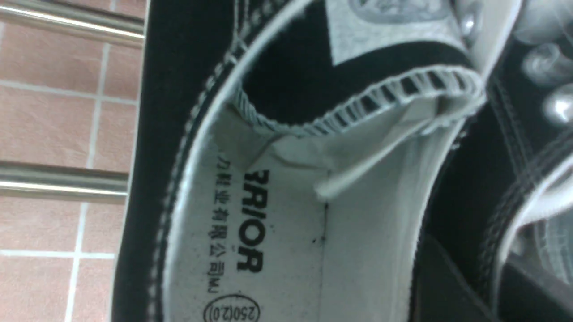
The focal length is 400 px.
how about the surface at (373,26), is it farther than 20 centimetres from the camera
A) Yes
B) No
B
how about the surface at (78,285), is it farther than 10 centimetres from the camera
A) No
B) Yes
B
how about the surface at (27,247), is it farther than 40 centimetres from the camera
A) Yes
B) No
B
